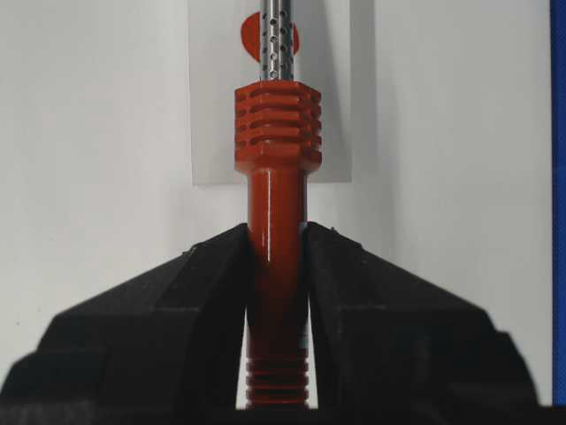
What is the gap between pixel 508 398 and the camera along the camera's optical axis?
0.067 metres

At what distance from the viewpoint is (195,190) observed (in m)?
0.207

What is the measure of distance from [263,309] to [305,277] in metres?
0.014

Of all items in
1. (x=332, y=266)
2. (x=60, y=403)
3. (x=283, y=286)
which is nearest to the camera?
(x=60, y=403)

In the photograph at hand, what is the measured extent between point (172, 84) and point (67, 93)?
36 millimetres

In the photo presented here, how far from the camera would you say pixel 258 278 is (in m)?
0.149

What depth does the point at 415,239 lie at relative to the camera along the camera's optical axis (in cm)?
21.7

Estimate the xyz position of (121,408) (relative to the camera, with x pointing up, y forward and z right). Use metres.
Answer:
(-0.021, 0.064, -0.018)

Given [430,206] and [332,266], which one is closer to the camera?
[332,266]

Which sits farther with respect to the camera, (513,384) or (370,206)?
(370,206)

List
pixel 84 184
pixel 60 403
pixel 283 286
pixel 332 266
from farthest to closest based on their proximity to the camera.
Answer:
pixel 84 184 → pixel 283 286 → pixel 332 266 → pixel 60 403

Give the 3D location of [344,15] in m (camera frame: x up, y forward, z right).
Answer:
(0.073, 0.204, 0.023)

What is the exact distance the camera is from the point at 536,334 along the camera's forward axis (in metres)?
0.224

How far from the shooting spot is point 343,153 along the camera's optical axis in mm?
203

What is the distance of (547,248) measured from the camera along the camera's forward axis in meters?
0.224

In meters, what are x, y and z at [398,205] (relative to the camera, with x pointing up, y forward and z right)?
(0.006, 0.216, 0.045)

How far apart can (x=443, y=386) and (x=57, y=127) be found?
17.3cm

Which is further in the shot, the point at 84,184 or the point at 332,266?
the point at 84,184

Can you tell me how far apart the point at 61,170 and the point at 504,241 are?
0.546ft

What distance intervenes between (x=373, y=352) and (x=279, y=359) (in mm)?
76

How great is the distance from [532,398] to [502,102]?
0.576 feet

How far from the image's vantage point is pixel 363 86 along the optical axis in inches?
8.37

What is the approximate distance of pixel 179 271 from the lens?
0.106m
